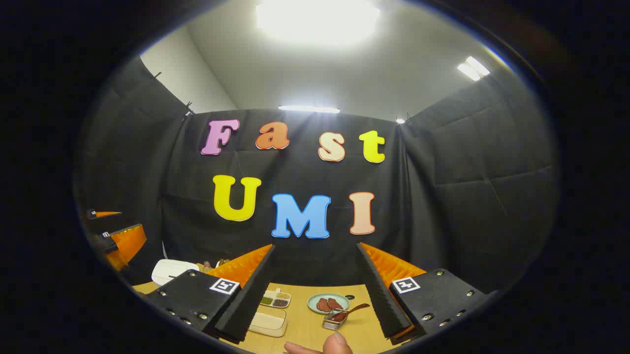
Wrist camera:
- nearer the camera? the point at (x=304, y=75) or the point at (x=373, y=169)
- the point at (x=373, y=169)
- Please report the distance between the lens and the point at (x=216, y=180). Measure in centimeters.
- 88.9cm
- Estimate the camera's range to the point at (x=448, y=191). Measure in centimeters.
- 61.5cm
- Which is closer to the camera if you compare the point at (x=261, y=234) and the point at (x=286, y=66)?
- the point at (x=261, y=234)
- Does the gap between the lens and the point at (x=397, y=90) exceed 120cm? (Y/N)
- Y
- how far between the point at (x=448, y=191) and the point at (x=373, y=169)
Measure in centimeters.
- 55.0cm
